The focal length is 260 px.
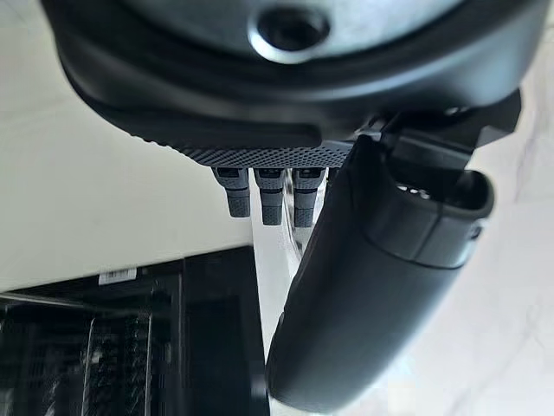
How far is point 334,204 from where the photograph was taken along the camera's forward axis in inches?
2.56

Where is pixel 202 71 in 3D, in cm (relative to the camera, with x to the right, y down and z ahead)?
(-1.6, -2.7, 4.8)

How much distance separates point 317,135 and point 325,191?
0.309 ft

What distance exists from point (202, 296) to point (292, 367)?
0.278m

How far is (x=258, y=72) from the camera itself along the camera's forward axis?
0.157 ft

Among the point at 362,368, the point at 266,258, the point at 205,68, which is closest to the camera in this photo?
the point at 205,68

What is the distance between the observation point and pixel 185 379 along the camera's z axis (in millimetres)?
303

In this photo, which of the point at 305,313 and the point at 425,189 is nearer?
the point at 425,189

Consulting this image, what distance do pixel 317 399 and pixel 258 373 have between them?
0.761ft

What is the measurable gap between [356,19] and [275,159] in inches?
2.25

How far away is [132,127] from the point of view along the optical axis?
0.063m

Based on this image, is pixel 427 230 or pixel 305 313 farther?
pixel 305 313

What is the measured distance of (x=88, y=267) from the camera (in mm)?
385

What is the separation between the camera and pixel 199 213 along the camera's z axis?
1.269ft

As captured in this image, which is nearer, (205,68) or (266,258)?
(205,68)

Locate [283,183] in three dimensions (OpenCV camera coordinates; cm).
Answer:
(-0.4, -2.2, 16.4)

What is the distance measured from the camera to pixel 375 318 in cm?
6.6

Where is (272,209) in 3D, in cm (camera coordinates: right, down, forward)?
(-1.2, -0.7, 18.4)

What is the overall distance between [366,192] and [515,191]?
0.614 metres

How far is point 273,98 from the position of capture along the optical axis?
0.167 feet

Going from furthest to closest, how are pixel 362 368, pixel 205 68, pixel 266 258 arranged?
1. pixel 266 258
2. pixel 362 368
3. pixel 205 68

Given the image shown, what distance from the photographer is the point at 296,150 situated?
8.5 cm

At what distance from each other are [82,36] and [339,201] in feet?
0.190
